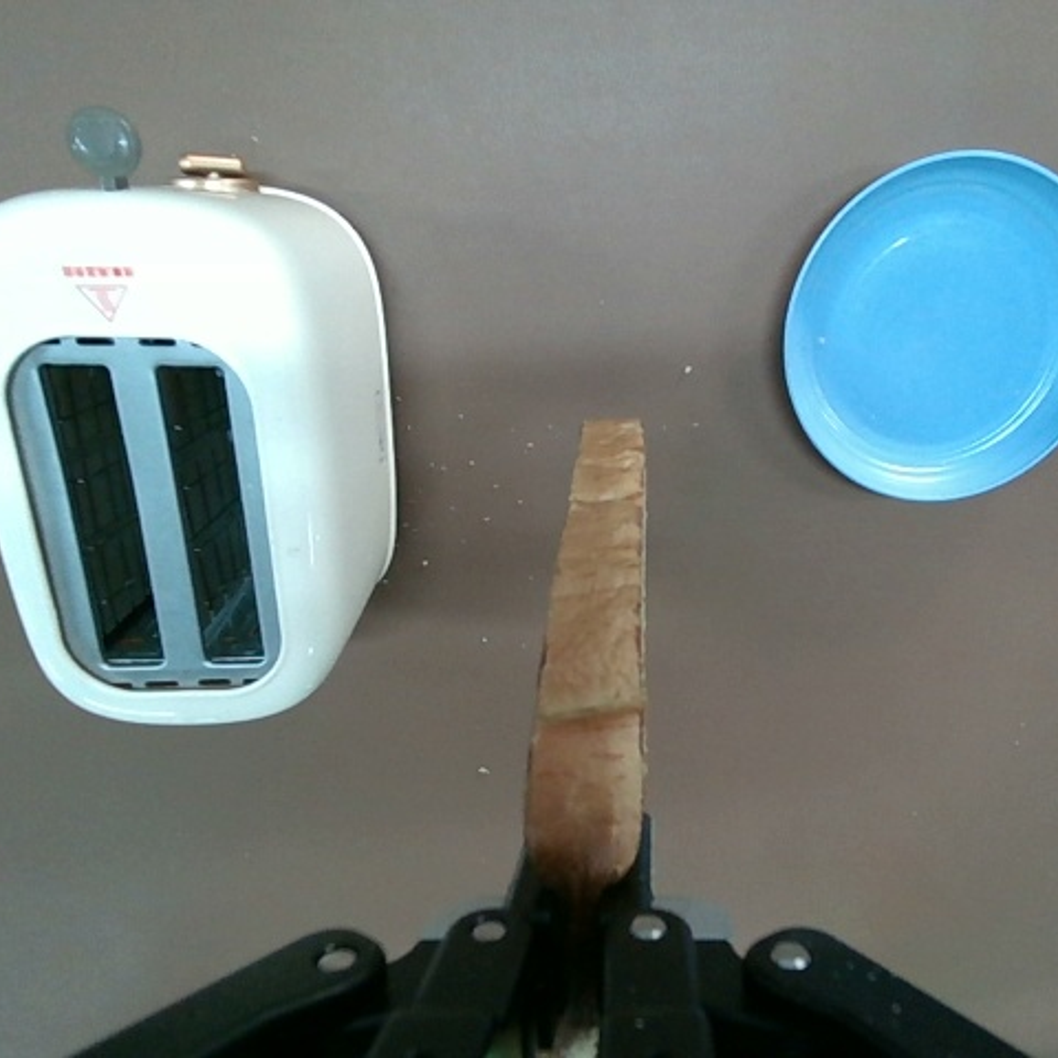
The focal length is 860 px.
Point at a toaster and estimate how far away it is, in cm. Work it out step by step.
Pixel: (173, 364)
Opposite edges: (165, 186), (178, 722)
Size in the image = √((178 − 165)² + (722 − 186)²) = 536 px
Real size ≈ 21.8 cm
Distance = focal length × real size ÷ size in the image = 860 × 21.8 ÷ 536 = 35.0 cm
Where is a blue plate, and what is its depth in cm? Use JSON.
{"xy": [955, 298], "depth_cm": 50.1}
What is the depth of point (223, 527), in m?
0.37
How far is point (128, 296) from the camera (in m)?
0.31
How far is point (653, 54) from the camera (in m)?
0.44
